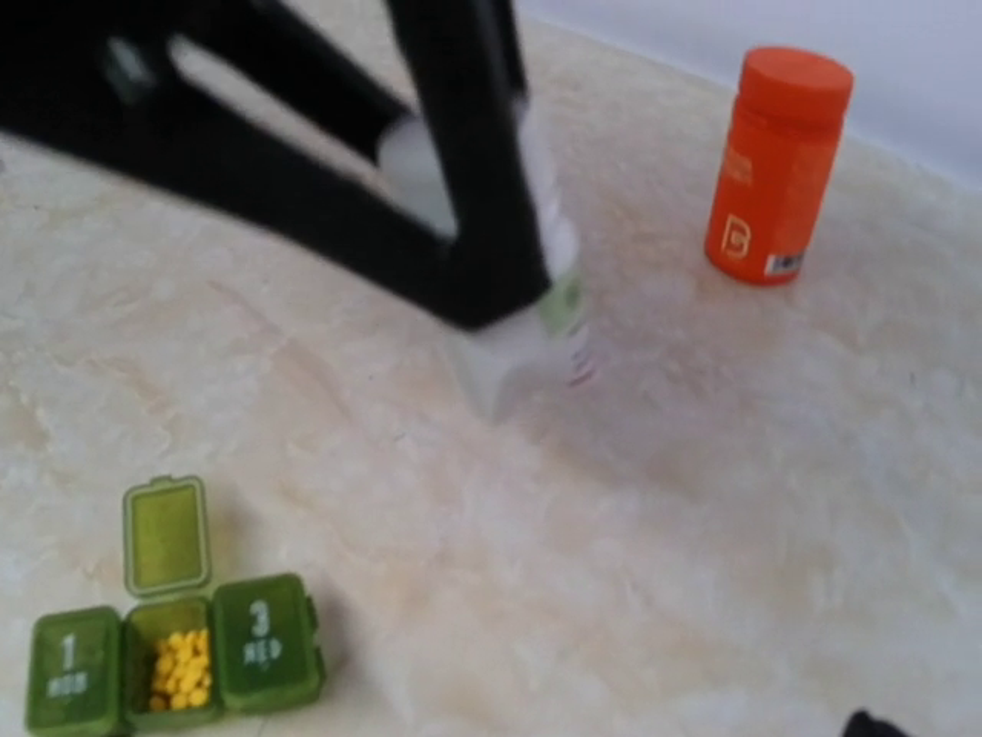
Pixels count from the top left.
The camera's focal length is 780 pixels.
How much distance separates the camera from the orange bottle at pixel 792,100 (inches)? Around 12.3 inches
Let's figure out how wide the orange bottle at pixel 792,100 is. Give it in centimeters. Around 5.0 centimeters
